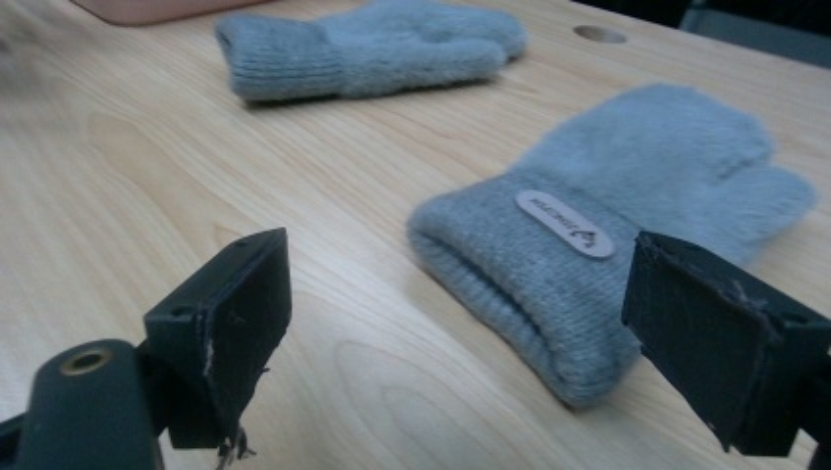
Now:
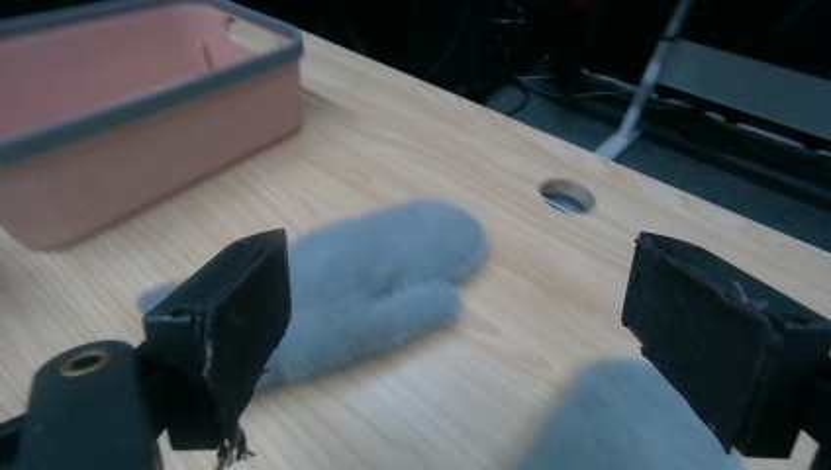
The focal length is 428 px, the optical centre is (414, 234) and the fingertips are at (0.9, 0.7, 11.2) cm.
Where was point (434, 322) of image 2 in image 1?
[477, 72]
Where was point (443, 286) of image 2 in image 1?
[488, 42]
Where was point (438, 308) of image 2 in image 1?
[483, 54]
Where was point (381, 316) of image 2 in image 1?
[432, 50]
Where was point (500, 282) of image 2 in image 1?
[538, 70]
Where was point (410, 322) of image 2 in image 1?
[459, 58]
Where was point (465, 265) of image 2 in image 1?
[506, 39]
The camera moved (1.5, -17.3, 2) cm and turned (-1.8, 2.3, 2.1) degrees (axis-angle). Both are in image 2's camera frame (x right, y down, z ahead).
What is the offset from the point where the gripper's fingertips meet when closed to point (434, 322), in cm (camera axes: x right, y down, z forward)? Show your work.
Match in image 1: (477, 72)
Lens distortion: small
Without the rotation = (477, 72) rotated by (1.8, -2.3, -2.1) degrees = (454, 55)
Disparity in y = 55 - 322 = -267 px
Pixels from centre = 55 - 234 = -179 px
Depth = (focal length * move down - pixels from centre * move ahead) / disparity = (428 * (-17.3) - (-179) * 2) / (-267) = (-7404.4 - (-358)) / (-267) = -7046.4 / (-267) = 26.4 cm
Right of the camera = (x - centre x) * depth / focal length = (434 - 414) * 26.4 / 428 = 1.2 cm
Down from the camera = (y - centre y) * depth / focal length = (322 - 234) * 26.4 / 428 = 5.4 cm
From the fingertips = (right, down, depth) - fingertips = (1.2, 5.4, 26.4) - (0.9, 0.7, 11.2) = (0.3, 4.7, 15.2) cm
Between the fingers? no
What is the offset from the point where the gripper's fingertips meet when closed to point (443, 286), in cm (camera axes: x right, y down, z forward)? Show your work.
Match in image 1: (488, 42)
Lens distortion: small
Without the rotation = (488, 42) rotated by (1.8, -2.3, -2.1) degrees = (464, 24)
Disparity in y = 24 - 286 = -262 px
Pixels from centre = 24 - 234 = -210 px
Depth = (focal length * move down - pixels from centre * move ahead) / disparity = (428 * (-17.3) - (-210) * 2) / (-262) = (-7404.4 - (-420)) / (-262) = -6984.4 / (-262) = 26.7 cm
Right of the camera = (x - centre x) * depth / focal length = (443 - 414) * 26.7 / 428 = 1.8 cm
Down from the camera = (y - centre y) * depth / focal length = (286 - 234) * 26.7 / 428 = 3.2 cm
From the fingertips = (right, down, depth) - fingertips = (1.8, 3.2, 26.7) - (0.9, 0.7, 11.2) = (0.9, 2.5, 15.5) cm
Between the fingers? no
